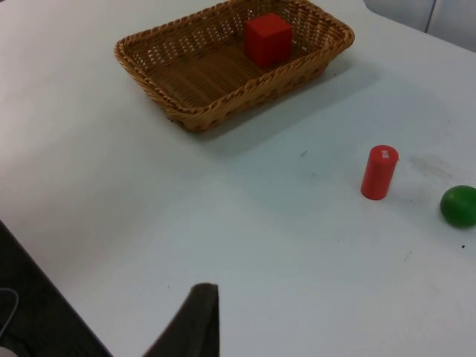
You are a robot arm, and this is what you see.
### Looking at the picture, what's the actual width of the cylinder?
about 2.8 centimetres

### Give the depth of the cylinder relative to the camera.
about 48.1 centimetres

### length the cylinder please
about 6.6 centimetres

